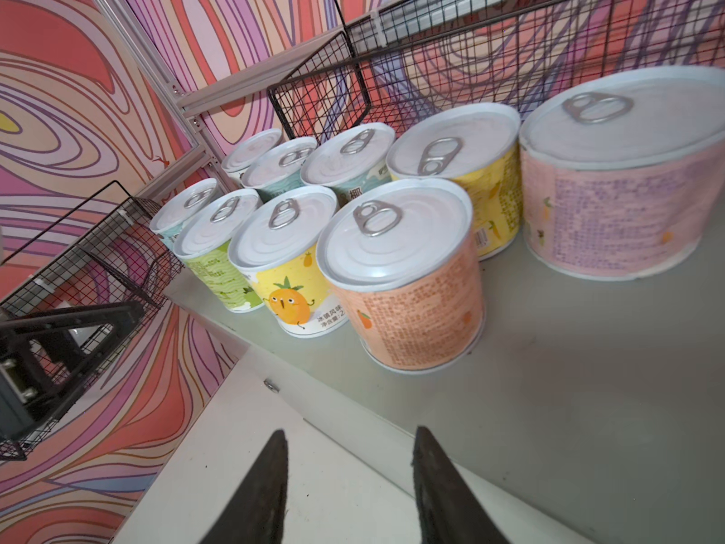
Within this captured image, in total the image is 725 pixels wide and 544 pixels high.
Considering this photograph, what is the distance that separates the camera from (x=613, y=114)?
0.142 m

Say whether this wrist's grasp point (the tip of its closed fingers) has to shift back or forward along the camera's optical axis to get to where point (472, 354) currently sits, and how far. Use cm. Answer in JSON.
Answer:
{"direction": "forward", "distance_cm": 6.2}

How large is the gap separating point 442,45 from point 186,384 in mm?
775

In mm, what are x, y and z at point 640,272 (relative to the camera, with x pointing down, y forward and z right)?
(0, 152, 130)

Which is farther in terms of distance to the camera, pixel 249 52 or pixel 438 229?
pixel 249 52

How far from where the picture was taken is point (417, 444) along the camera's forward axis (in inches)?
3.45

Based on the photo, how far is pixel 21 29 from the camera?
1.382ft

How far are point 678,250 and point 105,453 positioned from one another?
843mm

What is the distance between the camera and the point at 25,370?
0.587ft

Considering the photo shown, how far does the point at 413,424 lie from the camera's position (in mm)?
144

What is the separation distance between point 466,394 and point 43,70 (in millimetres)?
714

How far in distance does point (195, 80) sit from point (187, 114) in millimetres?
65

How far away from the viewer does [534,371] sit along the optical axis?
0.463ft

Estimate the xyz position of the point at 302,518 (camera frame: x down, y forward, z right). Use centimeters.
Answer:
(34.6, 45.2, -9.1)

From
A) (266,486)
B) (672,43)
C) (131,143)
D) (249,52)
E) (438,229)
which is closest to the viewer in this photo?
(266,486)

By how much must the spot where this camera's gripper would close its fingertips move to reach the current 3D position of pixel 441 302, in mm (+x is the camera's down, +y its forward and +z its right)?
(-39, 36, 39)

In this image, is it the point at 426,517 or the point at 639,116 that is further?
the point at 639,116

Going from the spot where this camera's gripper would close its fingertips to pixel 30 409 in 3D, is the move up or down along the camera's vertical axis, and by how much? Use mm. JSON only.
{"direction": "down", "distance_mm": 29}

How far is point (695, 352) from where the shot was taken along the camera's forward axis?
0.414 feet

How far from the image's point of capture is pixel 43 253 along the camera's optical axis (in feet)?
1.517

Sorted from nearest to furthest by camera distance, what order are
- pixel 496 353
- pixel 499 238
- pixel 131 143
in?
pixel 496 353 < pixel 499 238 < pixel 131 143

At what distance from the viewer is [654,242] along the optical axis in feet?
0.462

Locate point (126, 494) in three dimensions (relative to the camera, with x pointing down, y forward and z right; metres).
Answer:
(0.433, 0.604, -0.491)

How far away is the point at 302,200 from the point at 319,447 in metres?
0.449

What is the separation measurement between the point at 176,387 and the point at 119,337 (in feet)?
1.807

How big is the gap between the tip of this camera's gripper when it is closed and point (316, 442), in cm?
48.6

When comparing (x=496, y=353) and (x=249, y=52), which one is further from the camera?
(x=249, y=52)
